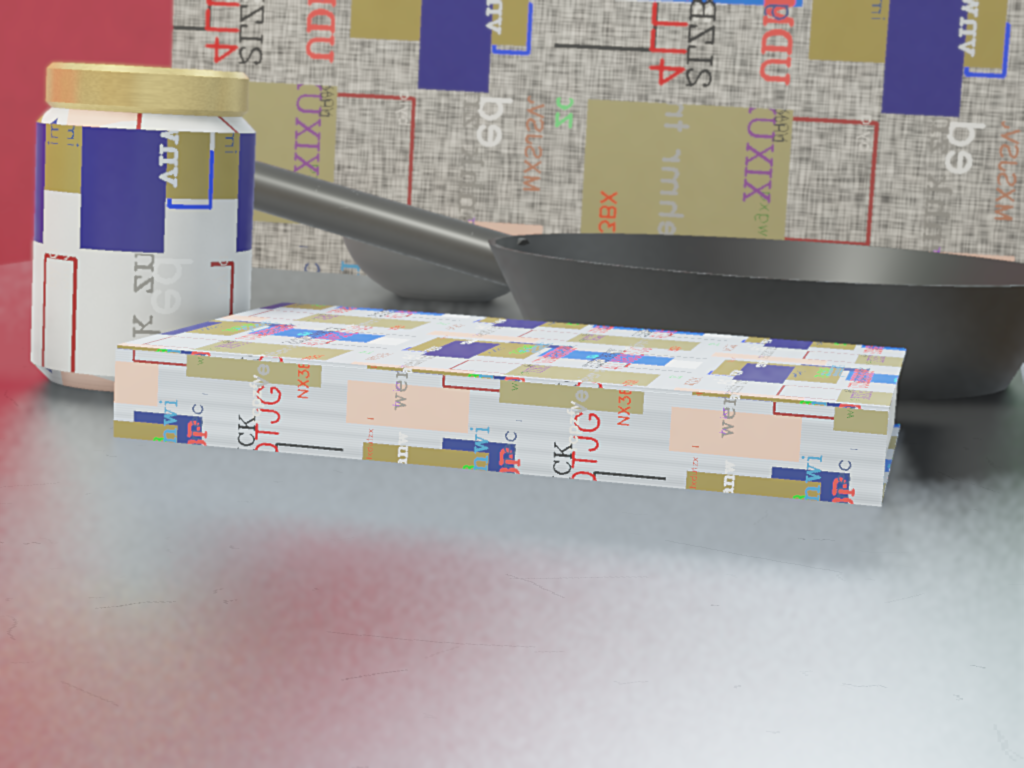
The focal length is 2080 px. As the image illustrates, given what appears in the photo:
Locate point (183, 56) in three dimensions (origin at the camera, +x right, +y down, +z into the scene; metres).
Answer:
(-0.217, -0.216, 1.374)

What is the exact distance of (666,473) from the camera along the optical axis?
56.9 cm

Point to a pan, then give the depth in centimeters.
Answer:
(917, 319), 75.1 centimeters

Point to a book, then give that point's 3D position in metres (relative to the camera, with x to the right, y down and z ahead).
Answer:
(523,399), at (0.003, 0.004, 0.575)

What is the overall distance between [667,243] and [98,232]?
0.351 m

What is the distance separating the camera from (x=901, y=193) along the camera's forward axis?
1.284 m

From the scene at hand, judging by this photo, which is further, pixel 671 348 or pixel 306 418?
pixel 671 348

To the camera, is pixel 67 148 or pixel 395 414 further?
pixel 67 148

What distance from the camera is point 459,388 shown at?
1.900ft

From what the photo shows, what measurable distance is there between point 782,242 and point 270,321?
356 millimetres

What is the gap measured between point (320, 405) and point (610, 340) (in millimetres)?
126

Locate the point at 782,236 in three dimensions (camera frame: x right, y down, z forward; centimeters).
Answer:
(16.9, -9.2, 130.3)

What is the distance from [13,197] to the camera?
4.040m

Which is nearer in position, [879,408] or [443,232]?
[879,408]

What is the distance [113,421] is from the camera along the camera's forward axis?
2.070 feet

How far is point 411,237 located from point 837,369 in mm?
318

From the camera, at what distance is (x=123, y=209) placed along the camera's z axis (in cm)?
67.7

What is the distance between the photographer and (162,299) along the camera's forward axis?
0.683m

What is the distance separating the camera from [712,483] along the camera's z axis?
22.32 inches
